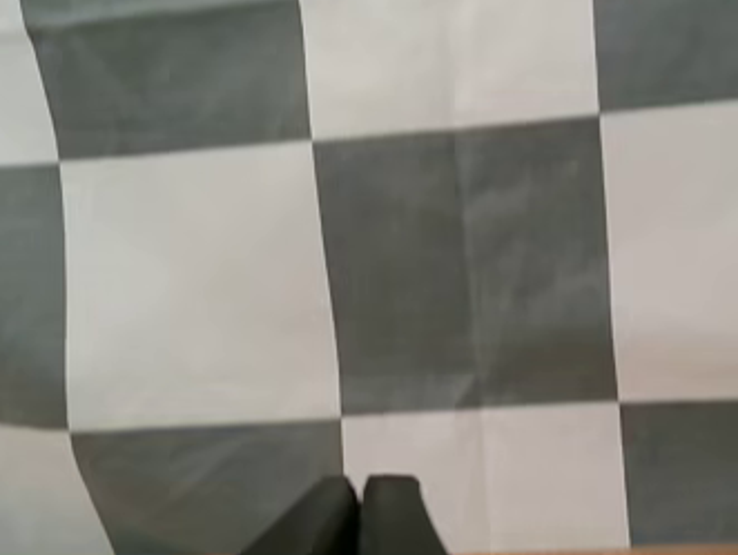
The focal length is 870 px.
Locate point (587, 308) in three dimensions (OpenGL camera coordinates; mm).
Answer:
(117, -17, -454)

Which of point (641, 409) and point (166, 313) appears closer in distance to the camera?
point (641, 409)

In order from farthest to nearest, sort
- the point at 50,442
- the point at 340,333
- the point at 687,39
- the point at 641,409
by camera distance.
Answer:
the point at 50,442 → the point at 340,333 → the point at 641,409 → the point at 687,39

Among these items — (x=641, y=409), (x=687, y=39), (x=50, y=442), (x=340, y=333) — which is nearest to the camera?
(x=687, y=39)

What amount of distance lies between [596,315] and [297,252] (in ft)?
0.553

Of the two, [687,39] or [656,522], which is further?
[656,522]

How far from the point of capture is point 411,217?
47.4 cm

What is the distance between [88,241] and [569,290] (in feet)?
0.910

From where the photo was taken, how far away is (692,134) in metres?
0.423

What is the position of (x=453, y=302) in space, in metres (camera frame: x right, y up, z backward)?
(0.047, -0.014, -0.475)

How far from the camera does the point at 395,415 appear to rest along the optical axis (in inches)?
19.34

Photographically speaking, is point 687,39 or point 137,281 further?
point 137,281

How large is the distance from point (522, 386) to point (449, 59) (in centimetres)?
18.2

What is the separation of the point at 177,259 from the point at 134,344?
56 millimetres

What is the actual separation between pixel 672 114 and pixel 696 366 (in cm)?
13.2

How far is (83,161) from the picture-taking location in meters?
0.514

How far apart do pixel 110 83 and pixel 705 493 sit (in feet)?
1.313

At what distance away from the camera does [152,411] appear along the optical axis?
1.698 ft

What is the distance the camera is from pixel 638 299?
0.445 m

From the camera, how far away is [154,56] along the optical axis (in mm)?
493

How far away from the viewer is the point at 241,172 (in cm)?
49.2

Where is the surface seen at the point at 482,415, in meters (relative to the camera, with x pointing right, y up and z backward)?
(0.064, -0.077, -0.480)

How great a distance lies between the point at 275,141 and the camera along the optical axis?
0.485 m
